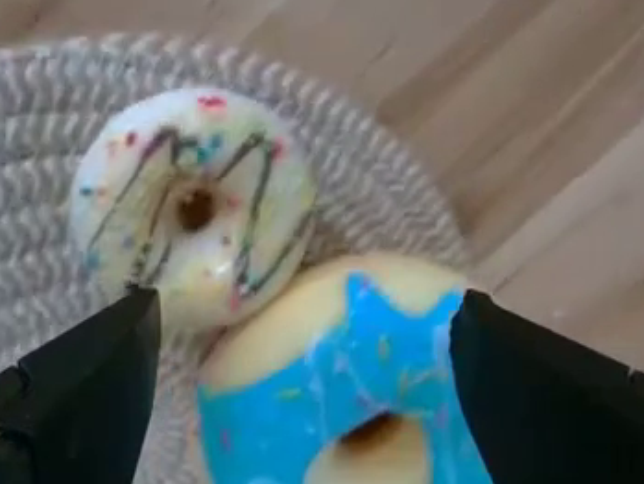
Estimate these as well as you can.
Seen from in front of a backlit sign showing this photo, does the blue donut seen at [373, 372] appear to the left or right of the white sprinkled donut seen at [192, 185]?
Right.
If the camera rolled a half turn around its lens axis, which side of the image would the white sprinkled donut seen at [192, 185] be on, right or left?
Right.
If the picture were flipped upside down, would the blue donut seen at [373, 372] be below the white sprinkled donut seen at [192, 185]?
No.
